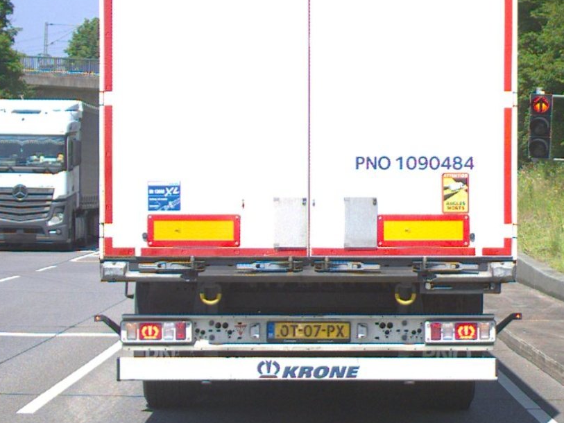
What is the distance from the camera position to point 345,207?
14714 millimetres

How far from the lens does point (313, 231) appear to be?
14.7 metres

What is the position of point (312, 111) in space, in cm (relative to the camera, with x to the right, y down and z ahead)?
(19, -62, 1478)

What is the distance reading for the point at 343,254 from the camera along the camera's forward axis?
14.8 metres

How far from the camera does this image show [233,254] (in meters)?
14.4

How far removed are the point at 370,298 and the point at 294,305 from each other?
1.55m

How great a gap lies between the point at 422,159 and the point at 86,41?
2.20 meters

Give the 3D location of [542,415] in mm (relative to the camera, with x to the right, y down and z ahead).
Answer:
(1921, 1496, 17482)

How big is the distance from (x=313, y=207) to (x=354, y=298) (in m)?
3.16

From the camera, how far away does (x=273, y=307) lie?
53.6ft

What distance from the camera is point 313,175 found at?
14.6m

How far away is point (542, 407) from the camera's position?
715 inches

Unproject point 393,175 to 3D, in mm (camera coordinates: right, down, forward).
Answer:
(677, -221, 14445)

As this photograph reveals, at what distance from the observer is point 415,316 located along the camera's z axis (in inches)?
641

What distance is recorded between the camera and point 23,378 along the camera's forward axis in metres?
20.5
